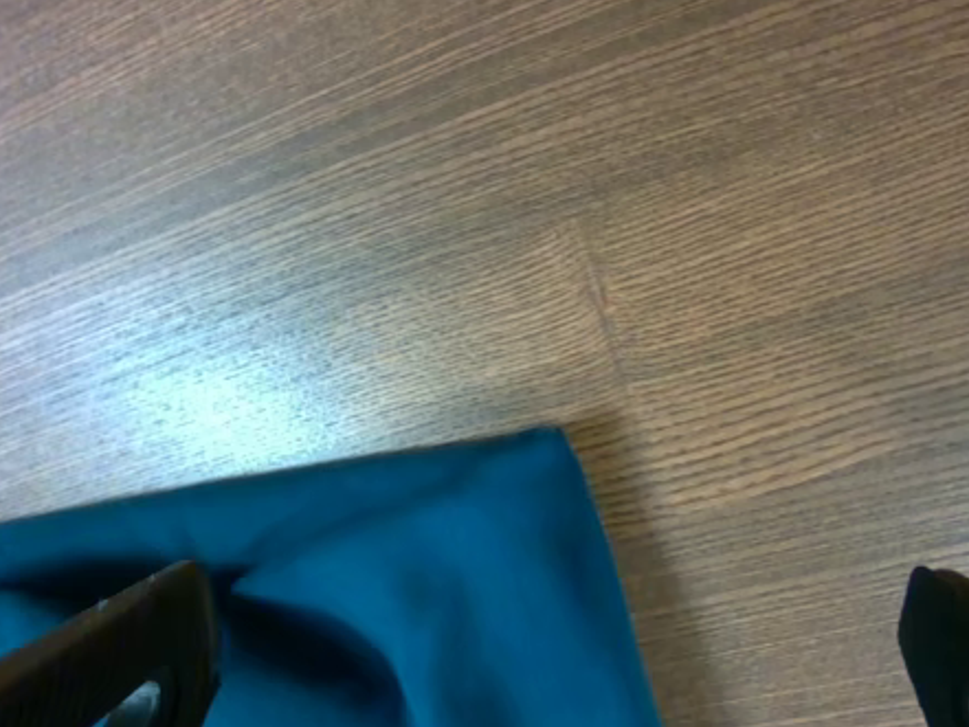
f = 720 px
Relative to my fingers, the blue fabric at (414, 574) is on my left.
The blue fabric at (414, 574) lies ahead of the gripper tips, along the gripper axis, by 4.3 in.
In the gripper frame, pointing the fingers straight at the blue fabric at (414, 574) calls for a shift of 2.1 in left and 3.9 in down.
